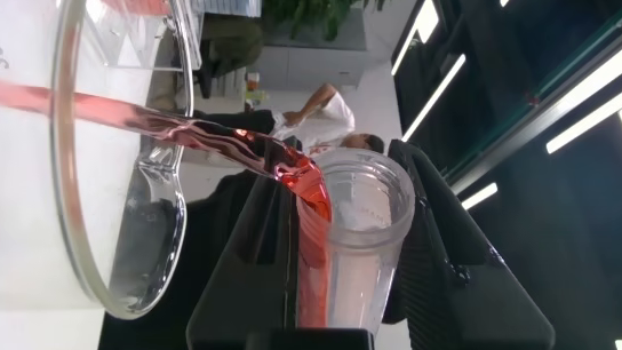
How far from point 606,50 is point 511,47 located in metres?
1.362

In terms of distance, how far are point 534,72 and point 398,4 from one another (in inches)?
64.71

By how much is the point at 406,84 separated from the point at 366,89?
2292 mm

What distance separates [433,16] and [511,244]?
3.272m

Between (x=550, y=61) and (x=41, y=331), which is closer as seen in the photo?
(x=41, y=331)

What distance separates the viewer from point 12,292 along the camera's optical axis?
0.625 ft

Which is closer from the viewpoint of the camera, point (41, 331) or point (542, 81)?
point (41, 331)

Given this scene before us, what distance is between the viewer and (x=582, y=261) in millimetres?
3308

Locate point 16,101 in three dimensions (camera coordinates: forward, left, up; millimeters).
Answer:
(191, 152, 38)

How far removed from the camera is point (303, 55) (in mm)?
3223

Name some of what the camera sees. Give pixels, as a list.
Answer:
- tube (347, 244)

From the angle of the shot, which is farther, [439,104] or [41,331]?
[439,104]

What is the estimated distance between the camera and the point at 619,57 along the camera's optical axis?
8.243 feet

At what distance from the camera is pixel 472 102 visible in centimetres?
462.6

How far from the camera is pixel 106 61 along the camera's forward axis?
29.0 centimetres

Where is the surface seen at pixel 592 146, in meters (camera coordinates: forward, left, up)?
(3.263, -2.534, 0.251)

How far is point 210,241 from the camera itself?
33.02 inches

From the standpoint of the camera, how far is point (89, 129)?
0.270 meters
